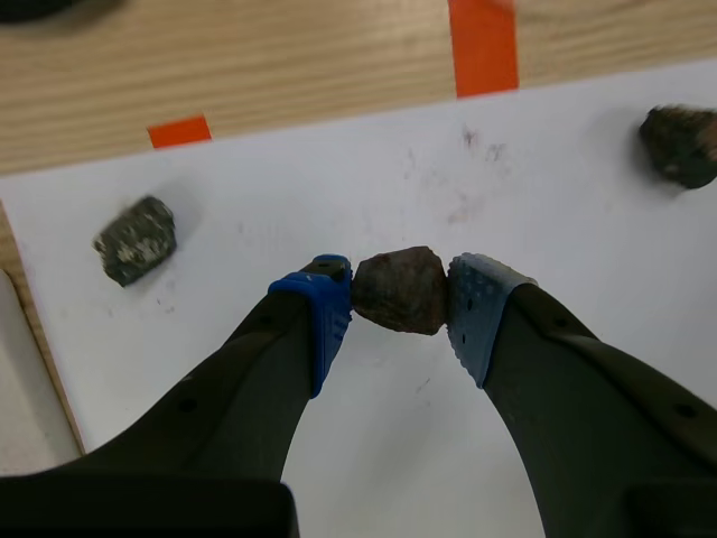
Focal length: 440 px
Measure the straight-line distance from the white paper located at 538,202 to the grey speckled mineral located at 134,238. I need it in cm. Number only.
13.3
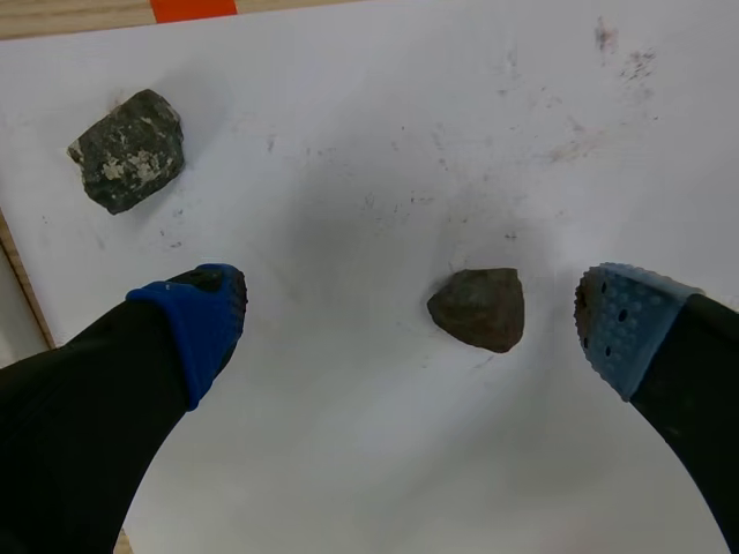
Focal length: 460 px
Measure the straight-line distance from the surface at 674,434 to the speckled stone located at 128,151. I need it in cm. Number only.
12.8
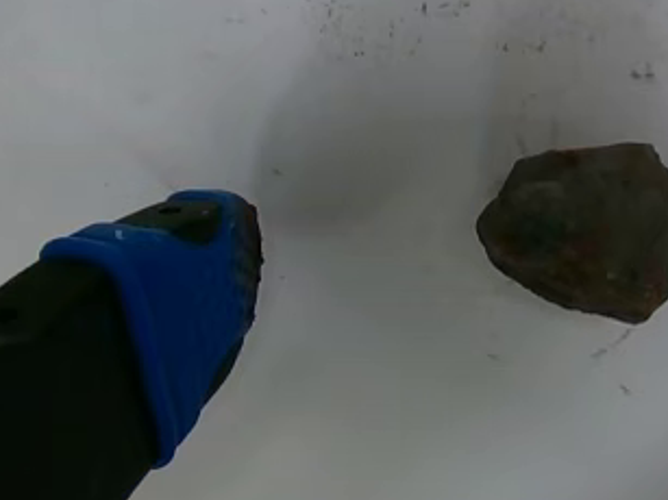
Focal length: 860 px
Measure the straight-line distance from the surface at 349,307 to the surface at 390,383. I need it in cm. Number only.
1.5
